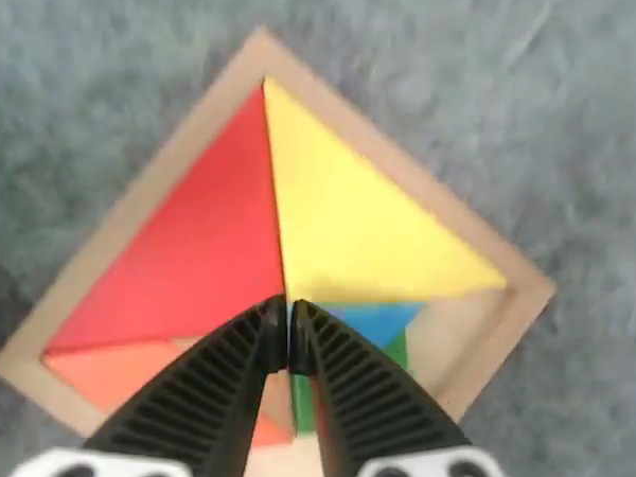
**Please tell me the depth of the red triangle at [196, 246] as seen from the camera. Answer in mm. Leave out the unit.**
141

**the depth at the yellow triangle at [354, 224] (mm)? Leave out the unit.**
146

**Say the depth of pixel [267, 126]. Answer in mm. Leave out the unit.**
143

**Now find how far the red triangle at [196, 246] is from the yellow triangle at [354, 224]. Answer in mm. Leave out the unit.**
48

